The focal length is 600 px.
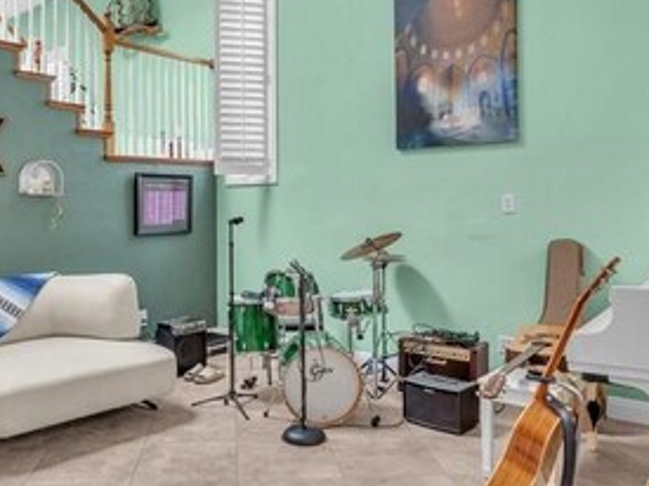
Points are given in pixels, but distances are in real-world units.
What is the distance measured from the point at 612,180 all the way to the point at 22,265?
3.86m

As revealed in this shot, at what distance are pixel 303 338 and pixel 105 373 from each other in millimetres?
1099

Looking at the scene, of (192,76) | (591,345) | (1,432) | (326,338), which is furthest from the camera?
(192,76)

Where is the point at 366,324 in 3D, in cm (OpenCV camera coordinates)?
(28, 61, 463)

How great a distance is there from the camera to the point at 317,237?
4.85m

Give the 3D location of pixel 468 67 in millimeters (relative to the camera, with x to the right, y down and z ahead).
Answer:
(926, -1185, 4075)

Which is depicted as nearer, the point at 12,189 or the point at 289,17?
the point at 12,189

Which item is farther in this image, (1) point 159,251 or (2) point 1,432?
(1) point 159,251

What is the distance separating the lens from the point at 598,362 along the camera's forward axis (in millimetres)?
2218

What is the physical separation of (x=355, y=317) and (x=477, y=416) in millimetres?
918

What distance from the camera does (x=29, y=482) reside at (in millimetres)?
2598

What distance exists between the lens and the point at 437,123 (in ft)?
13.8

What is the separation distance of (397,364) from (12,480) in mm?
2514

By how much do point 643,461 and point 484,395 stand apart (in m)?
1.68

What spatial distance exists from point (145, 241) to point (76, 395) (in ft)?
6.56

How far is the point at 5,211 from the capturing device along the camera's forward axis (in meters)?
3.90

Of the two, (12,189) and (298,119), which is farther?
(298,119)

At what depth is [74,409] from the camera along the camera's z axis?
3051mm

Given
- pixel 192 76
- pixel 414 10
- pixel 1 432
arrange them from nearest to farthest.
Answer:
pixel 1 432
pixel 414 10
pixel 192 76

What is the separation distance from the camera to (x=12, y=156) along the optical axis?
12.8 ft

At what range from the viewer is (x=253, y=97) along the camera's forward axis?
193 inches

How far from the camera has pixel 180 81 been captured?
207 inches

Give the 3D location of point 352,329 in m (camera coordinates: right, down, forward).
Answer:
(0.16, 0.59, 4.22)
